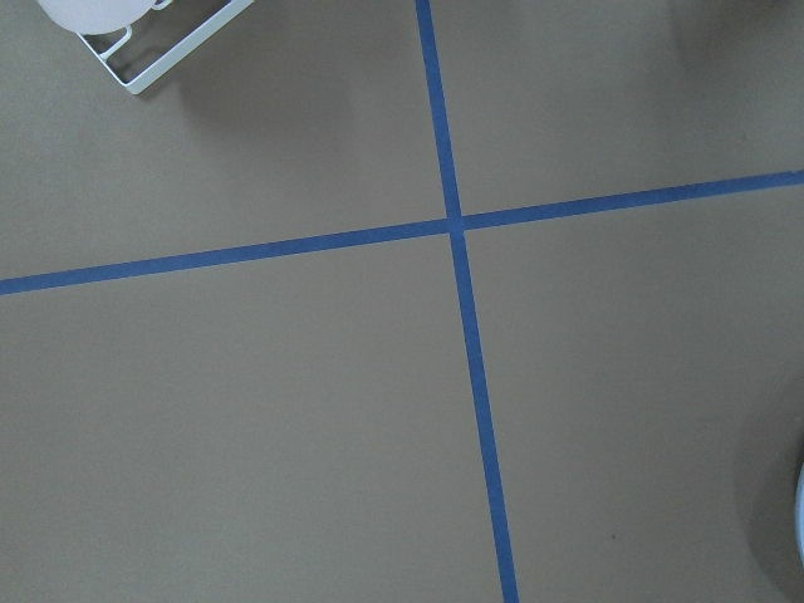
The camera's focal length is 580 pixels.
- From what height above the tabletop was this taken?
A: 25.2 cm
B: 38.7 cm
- B
